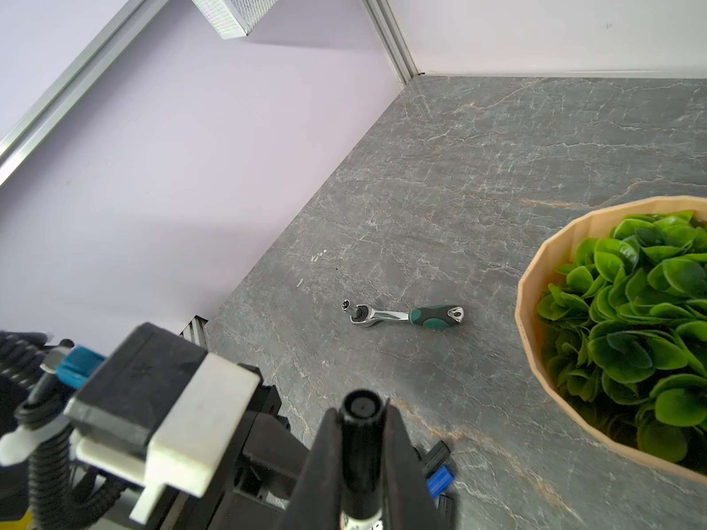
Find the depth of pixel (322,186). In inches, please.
It's 25.7 in away.
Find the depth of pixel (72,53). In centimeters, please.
Depth: 42.5 cm.
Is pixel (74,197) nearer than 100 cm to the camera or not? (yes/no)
Yes
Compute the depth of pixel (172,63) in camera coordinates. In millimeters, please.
It's roughly 483 mm from the lens.
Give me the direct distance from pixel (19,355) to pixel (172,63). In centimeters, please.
I'd say 53.9 cm.
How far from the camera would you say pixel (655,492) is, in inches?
Around 7.9 in.
